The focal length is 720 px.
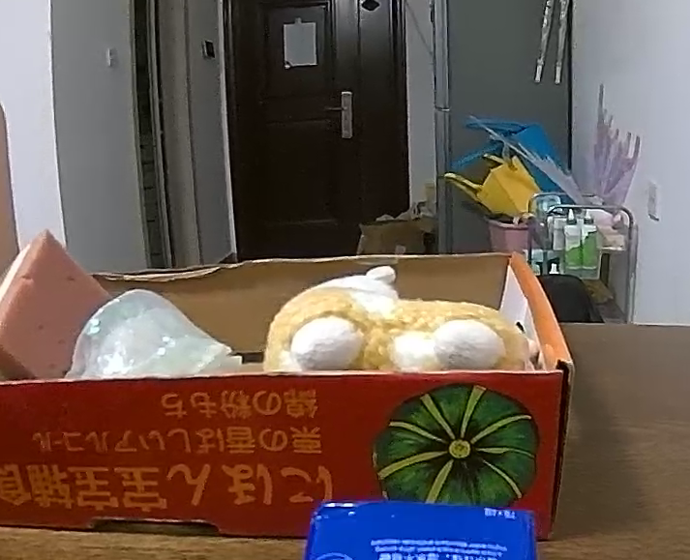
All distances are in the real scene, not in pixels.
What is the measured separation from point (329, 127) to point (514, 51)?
6.808ft

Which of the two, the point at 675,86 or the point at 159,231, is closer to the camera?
the point at 675,86

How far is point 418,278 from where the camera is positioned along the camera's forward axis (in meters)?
0.464

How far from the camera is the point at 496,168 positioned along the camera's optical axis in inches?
101.49

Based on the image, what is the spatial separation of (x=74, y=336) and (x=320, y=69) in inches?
180.65

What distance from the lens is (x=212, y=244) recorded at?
4.646 metres

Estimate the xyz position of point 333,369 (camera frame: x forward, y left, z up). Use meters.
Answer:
(0.255, 0.004, -0.032)

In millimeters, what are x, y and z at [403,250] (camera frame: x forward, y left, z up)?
(4252, -337, 173)

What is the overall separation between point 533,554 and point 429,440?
0.374 feet

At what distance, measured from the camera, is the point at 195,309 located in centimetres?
49.2

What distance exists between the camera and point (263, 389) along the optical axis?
25.1cm

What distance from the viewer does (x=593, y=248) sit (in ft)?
5.987

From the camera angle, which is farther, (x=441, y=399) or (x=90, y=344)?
(x=90, y=344)

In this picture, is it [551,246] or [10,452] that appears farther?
[551,246]

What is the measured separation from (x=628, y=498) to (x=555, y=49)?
9.287 feet

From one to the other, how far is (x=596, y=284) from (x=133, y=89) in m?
2.423

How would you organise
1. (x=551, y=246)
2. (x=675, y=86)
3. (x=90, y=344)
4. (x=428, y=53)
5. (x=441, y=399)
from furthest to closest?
(x=428, y=53) → (x=551, y=246) → (x=675, y=86) → (x=90, y=344) → (x=441, y=399)

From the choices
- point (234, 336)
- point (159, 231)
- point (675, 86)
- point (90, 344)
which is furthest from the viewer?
point (159, 231)

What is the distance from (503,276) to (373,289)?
17.5 cm

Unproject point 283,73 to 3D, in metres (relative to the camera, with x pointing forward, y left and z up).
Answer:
(4.706, 0.428, 1.396)

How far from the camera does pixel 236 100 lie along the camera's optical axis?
477.3cm

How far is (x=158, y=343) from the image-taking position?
27.4 cm

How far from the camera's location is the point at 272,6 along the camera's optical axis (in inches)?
181.39
